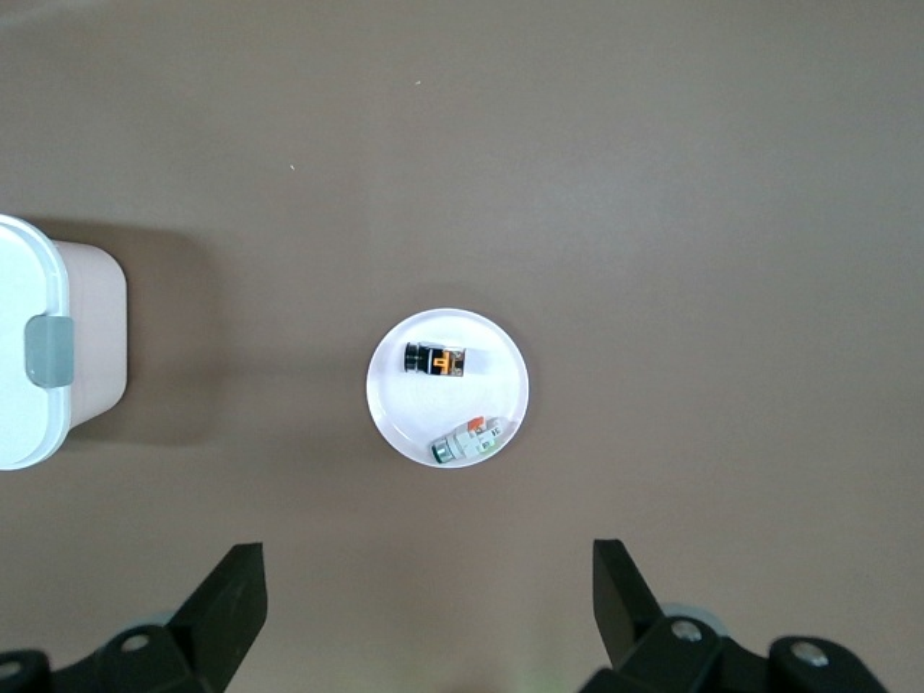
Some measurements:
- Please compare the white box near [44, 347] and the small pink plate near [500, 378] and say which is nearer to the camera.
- the white box
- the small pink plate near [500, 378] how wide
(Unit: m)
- 0.185 m
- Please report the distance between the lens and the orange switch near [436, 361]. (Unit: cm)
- 61.3 cm
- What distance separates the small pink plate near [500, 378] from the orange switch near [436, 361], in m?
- 0.081 m
